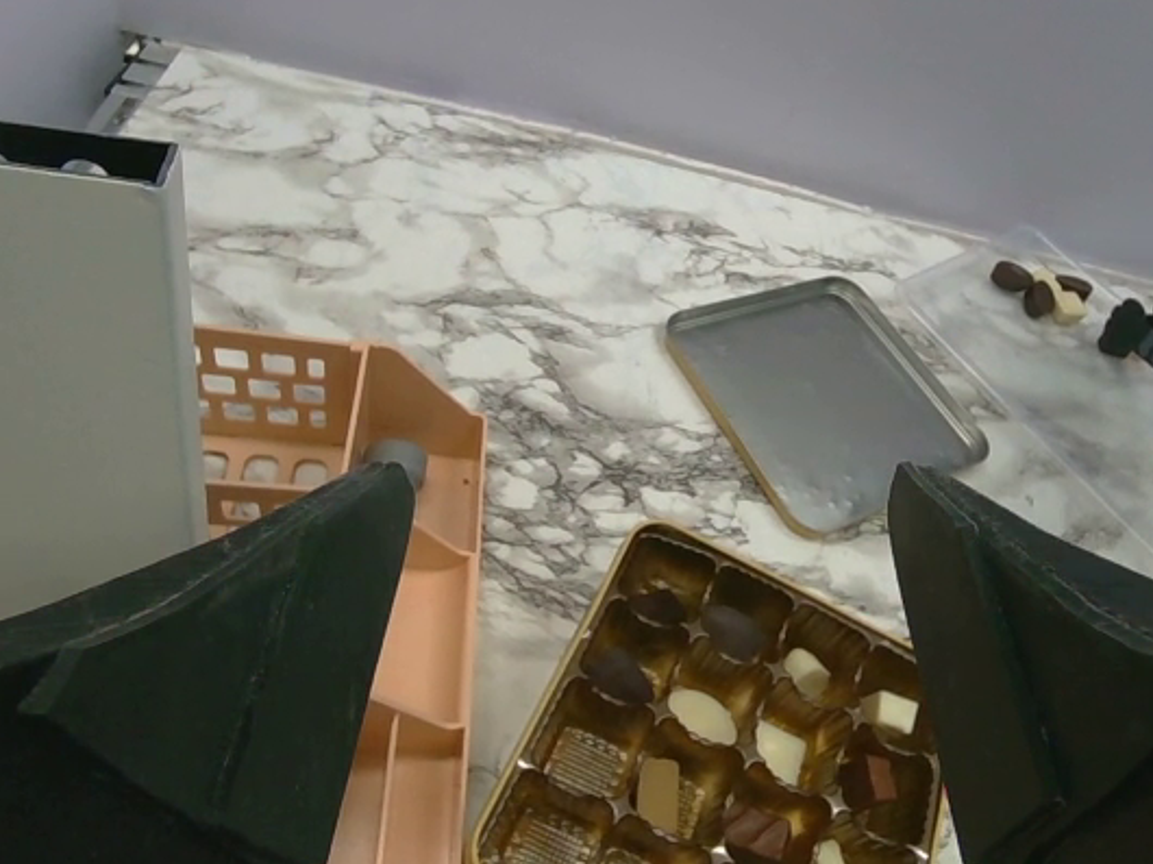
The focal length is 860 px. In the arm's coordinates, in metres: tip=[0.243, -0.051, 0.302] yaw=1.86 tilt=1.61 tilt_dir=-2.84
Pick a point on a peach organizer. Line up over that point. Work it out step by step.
Peach organizer: at (294, 410)
Going straight down, the gripper lands at: (482, 835)
Offset right in the picture ≈ -0.122 m
Offset up in the picture ≈ 0.194 m
Picture right, in the arm's axes = (cos(yaw), sin(yaw)) = (cos(1.86), sin(1.86)) = (-0.285, 0.958)
Picture up, in the arm's axes = (-sin(yaw), cos(yaw)) = (-0.958, -0.285)
Move = offset right · picture right + offset up · picture up = -0.122 · (-0.285, 0.958) + 0.194 · (-0.958, -0.285) = (-0.151, -0.172) m
Target = tip + move = (0.243, -0.051) + (-0.151, -0.172) = (0.092, -0.223) m
Distance to move = √((-0.151)² + (-0.172)²) = 0.229 m
Lined up before the move (within 0.02 m)? 0.229 ≥ 0.02, so no
